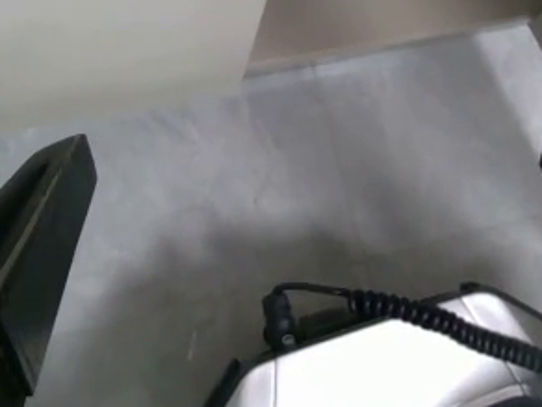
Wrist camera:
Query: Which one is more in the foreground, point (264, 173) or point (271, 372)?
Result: It's point (271, 372).
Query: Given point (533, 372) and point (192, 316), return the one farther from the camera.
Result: Point (192, 316) is farther.
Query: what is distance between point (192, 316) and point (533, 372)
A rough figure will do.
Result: It's about 38 centimetres.
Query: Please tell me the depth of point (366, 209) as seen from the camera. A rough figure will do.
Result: 79 centimetres.
